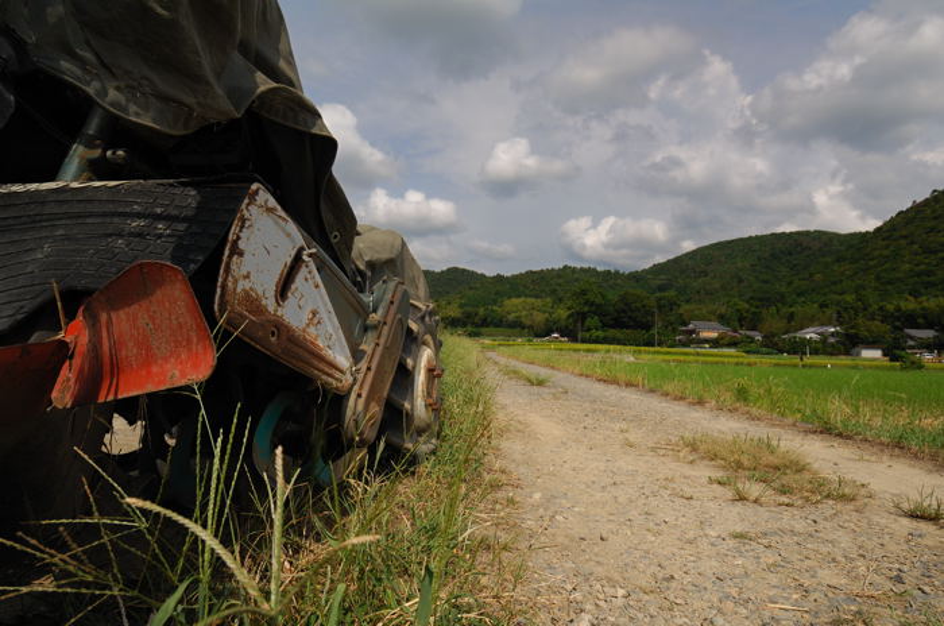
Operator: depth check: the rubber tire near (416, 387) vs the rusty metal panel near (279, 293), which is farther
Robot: the rubber tire
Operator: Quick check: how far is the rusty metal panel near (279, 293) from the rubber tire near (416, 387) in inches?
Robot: approximately 43.8 inches
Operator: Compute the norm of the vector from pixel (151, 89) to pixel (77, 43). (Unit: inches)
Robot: approximately 5.1 inches
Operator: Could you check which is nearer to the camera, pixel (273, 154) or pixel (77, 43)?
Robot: pixel (77, 43)
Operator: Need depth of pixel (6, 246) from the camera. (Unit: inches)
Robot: approximately 38.3 inches
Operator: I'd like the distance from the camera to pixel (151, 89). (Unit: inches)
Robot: approximately 40.5 inches
